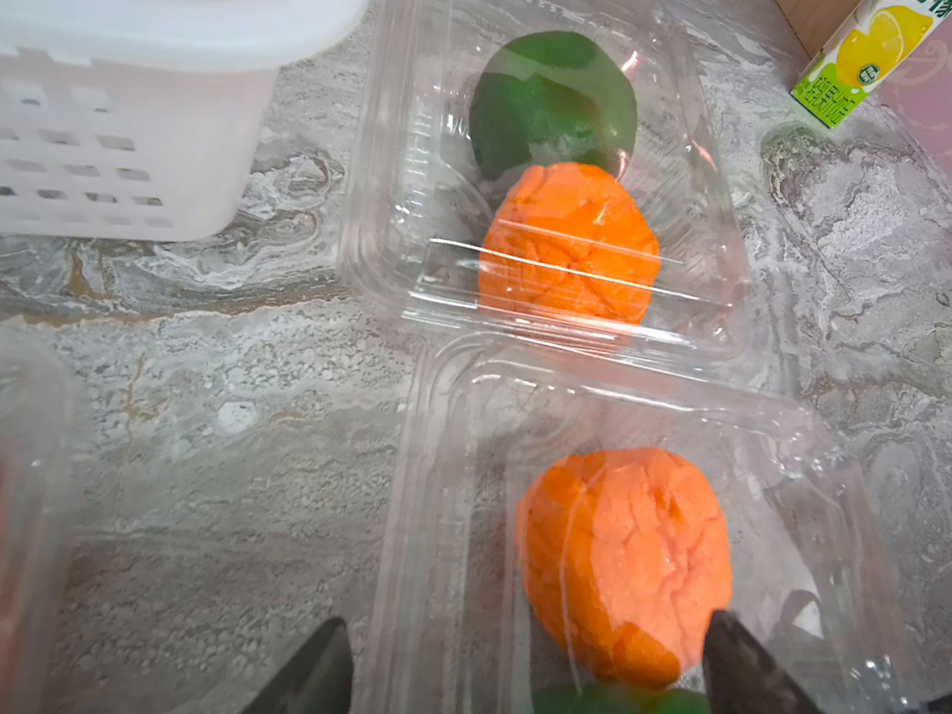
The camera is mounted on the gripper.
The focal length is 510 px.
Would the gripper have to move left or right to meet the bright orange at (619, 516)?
Right for the bright orange at (619, 516).

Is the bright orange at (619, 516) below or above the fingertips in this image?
In the image, the bright orange at (619, 516) is above the fingertips.

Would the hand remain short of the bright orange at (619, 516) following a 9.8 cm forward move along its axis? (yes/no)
No

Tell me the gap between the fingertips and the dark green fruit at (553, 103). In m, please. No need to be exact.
The gap is 0.18 m.

